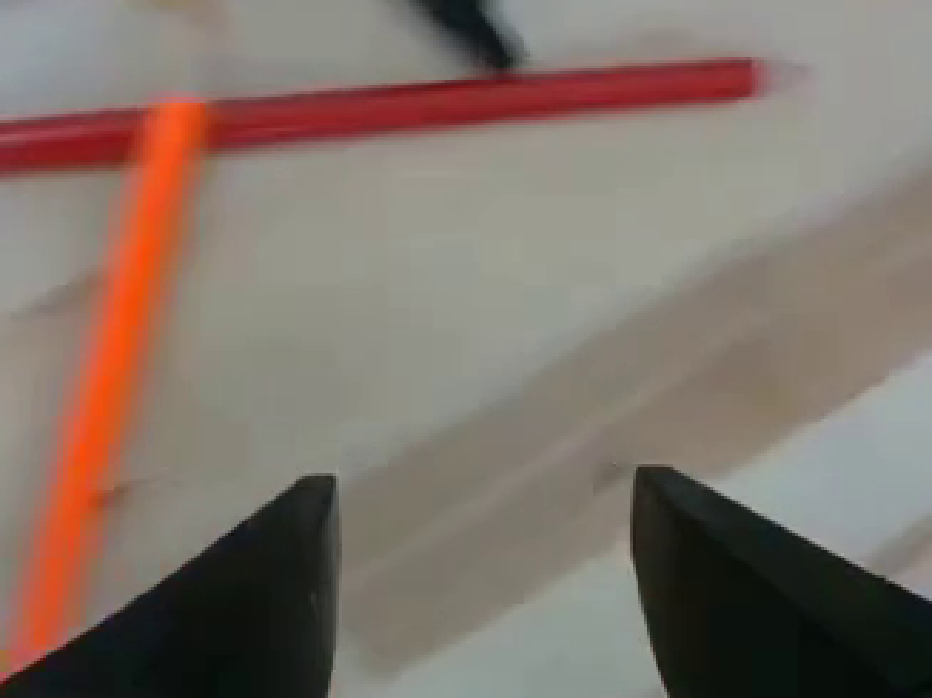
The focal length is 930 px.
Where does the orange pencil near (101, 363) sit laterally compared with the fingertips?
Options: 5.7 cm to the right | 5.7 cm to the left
5.7 cm to the left

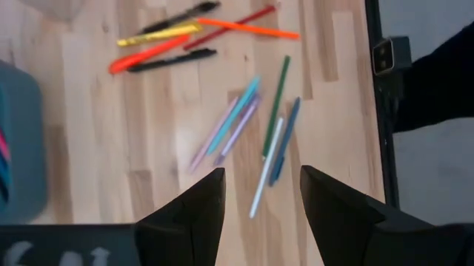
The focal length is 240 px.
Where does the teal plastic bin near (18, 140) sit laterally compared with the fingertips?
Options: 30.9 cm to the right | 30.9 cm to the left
30.9 cm to the left

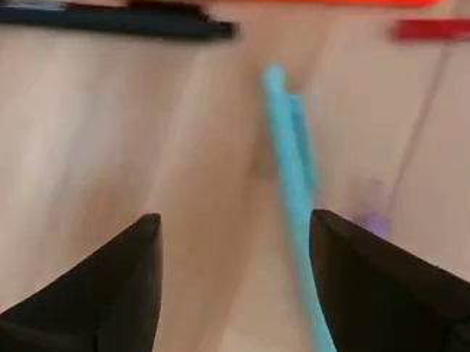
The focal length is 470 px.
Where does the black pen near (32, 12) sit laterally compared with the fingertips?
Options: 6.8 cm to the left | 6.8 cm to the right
6.8 cm to the left

